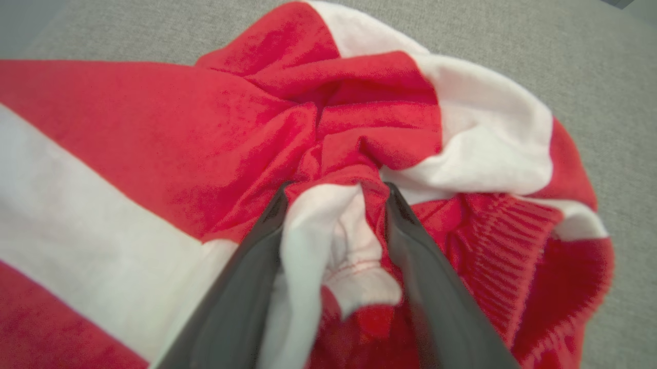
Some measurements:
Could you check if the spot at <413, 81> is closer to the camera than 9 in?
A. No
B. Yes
B
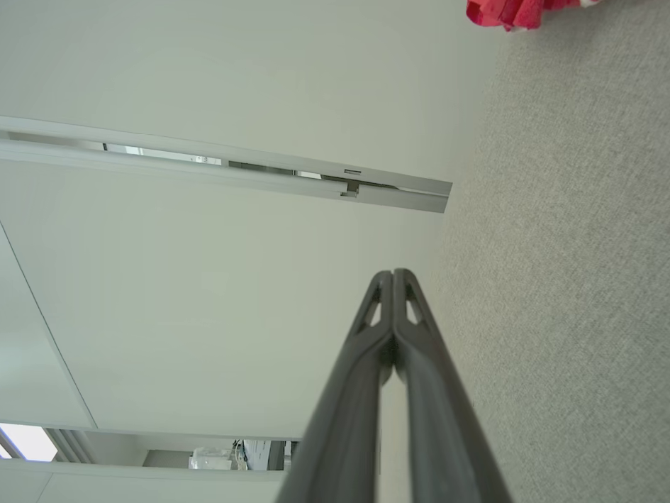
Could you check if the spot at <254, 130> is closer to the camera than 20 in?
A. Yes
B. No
B
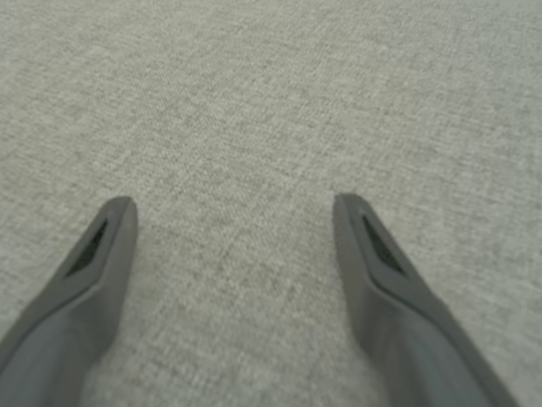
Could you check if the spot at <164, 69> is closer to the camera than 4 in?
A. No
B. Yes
A
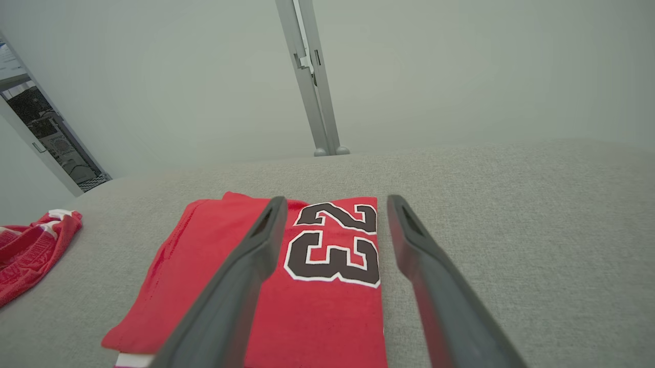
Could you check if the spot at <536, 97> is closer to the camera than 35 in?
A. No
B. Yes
B
